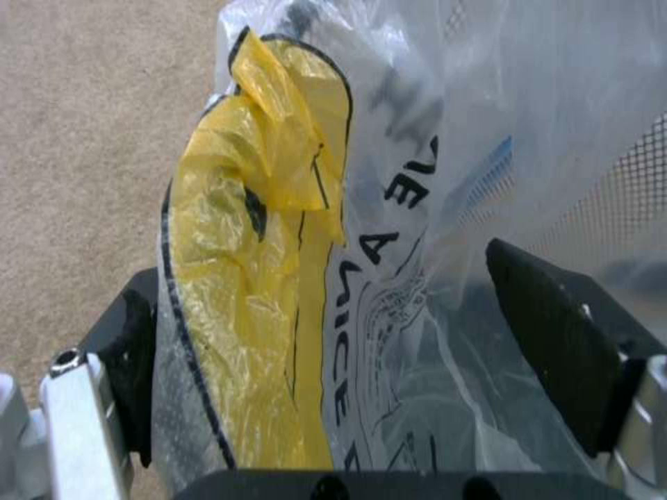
depth from camera for the spot at (617, 85)
I need it in centimeters. Digits only.
15.6
distance camera the spot at (89, 243)
I need it in centimeters. Digits only.
35.2
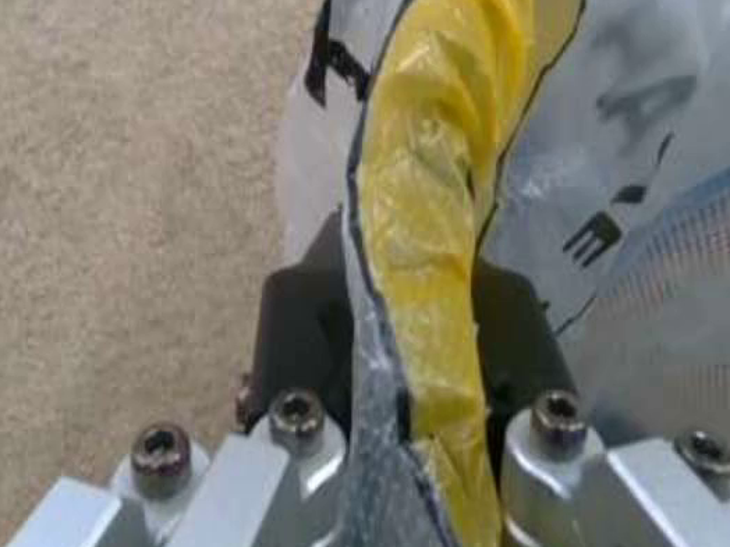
depth from camera for the bag seen at (449, 183)
I need it in centimeters. Digits only.
10.1
distance camera the spot at (452, 20)
I need it in centimeters. Digits only.
10.1
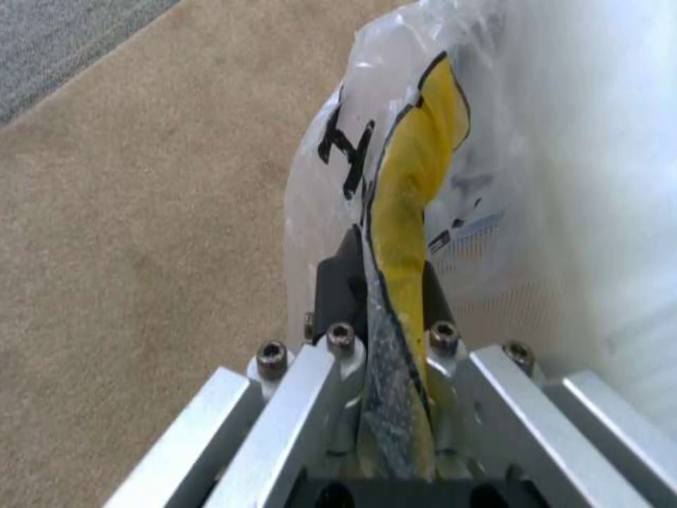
depth from camera for the bag seen at (508, 155)
I need it in centimeters. Digits only.
15.2
distance camera the spot at (8, 56)
I need it in centimeters. Digits only.
47.0
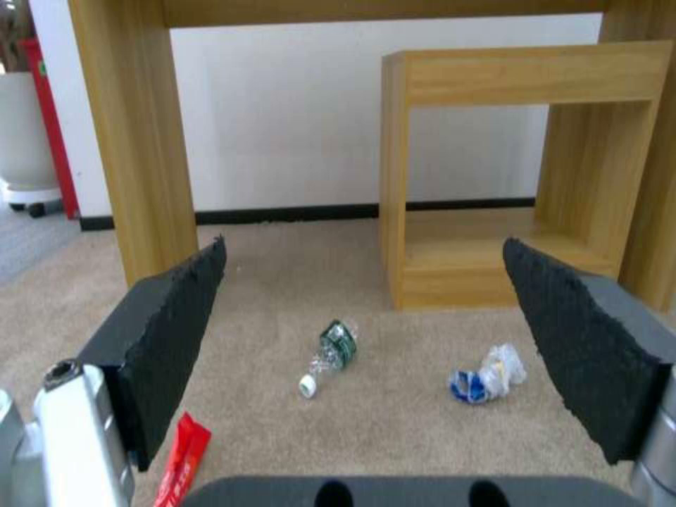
depth from camera for the spot at (399, 422)
I need it in centimeters. Digits only.
61.0
distance camera the bottle seen at (332, 352)
I need it in centimeters. Digits only.
70.3
